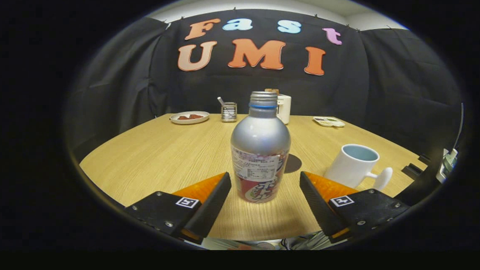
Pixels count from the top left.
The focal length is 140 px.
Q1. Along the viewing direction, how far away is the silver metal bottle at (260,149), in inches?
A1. 5.1 in or so.

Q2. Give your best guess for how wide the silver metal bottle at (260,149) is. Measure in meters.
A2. About 0.061 m, judging by the image.

